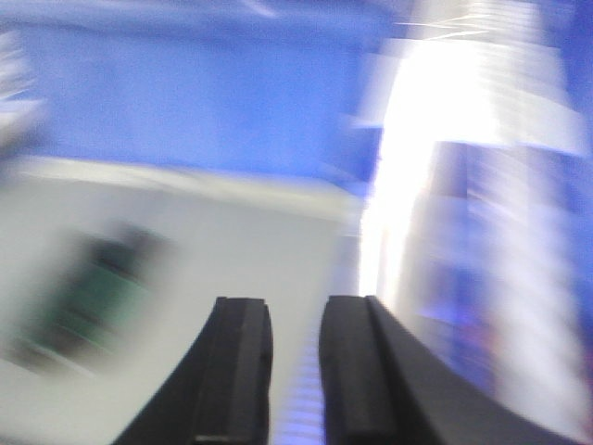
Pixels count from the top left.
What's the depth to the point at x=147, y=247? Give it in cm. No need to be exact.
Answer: 34cm.
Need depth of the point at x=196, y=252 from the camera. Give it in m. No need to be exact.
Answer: 0.34m.
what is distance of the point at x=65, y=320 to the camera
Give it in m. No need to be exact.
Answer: 0.29m.
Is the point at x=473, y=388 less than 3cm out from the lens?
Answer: No.
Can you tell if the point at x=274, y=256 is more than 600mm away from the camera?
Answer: No.
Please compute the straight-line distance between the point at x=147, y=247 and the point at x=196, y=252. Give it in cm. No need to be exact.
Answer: 4cm.
